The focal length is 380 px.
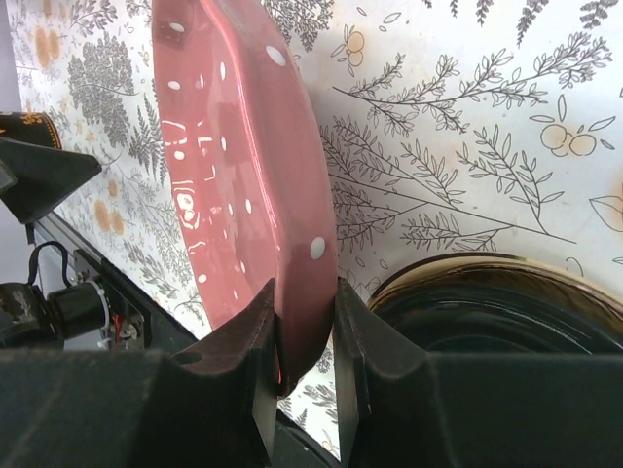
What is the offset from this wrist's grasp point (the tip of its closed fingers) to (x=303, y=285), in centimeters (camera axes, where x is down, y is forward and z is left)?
(-0.5, -3.3, 0.1)

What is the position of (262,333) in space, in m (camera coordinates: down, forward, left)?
(0.023, 0.093, 0.012)

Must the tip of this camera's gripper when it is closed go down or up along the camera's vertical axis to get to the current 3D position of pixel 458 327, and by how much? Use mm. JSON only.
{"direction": "down", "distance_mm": 19}

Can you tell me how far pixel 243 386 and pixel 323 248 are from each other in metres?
0.056

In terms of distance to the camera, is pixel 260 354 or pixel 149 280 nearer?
pixel 260 354

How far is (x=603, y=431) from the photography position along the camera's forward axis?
0.098 ft

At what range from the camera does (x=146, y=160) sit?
0.358 meters

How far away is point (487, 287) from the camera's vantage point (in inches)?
5.90

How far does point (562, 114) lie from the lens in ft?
0.479

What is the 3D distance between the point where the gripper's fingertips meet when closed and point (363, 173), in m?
0.087

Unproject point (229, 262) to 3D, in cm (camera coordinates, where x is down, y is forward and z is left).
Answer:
(1.5, 23.3, 5.0)

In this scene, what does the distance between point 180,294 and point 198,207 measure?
0.156 m

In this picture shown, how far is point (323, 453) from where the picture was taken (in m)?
0.290

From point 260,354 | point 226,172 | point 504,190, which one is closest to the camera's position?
point 260,354

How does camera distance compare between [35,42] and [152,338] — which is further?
[35,42]

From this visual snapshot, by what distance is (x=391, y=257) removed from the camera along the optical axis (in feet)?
0.688

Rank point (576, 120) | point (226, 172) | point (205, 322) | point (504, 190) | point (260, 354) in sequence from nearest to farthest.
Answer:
point (260, 354) < point (576, 120) < point (504, 190) < point (226, 172) < point (205, 322)

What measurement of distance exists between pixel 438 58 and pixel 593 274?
11.2cm

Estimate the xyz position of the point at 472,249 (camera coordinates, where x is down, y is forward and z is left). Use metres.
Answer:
(0.005, 0.180, -0.076)

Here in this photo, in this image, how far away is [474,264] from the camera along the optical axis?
156mm

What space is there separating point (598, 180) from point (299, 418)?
0.824ft

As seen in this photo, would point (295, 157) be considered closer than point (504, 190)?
Yes

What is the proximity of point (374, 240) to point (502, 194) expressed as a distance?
2.81 inches

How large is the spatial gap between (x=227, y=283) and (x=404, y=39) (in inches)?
6.51

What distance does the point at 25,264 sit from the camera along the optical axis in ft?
2.262

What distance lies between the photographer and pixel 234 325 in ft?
0.314

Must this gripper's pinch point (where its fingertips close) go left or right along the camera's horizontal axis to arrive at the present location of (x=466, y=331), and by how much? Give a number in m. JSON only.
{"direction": "right", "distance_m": 0.067}
